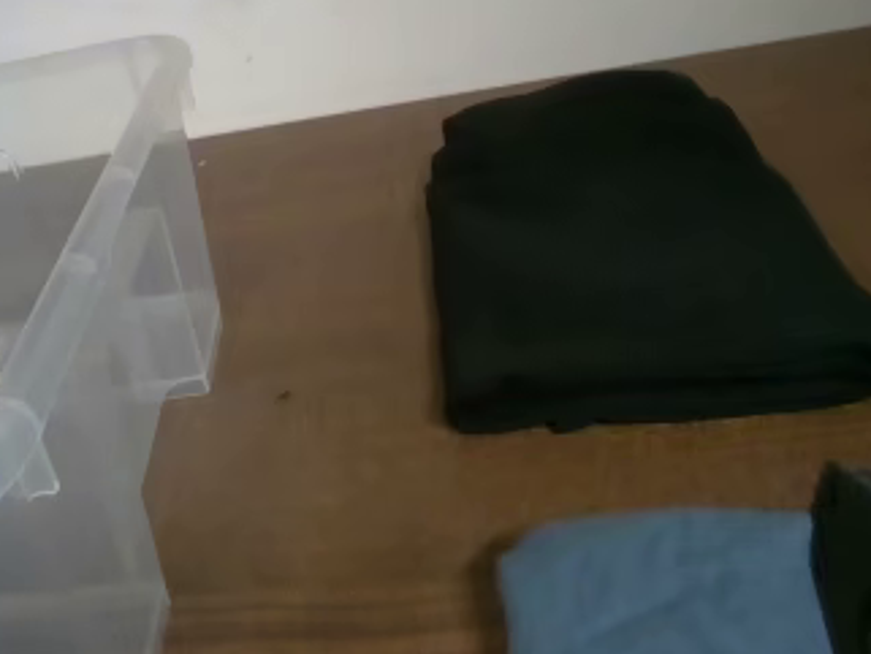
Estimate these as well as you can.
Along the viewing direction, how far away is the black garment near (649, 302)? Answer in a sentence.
The camera is separated from the black garment near (649, 302) by 13.7 in.
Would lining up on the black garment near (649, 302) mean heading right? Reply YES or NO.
YES
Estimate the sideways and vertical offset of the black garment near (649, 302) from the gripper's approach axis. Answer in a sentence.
In the gripper's frame, pointing the fingers straight at the black garment near (649, 302) calls for a shift of 5.1 in right and 4.3 in down.
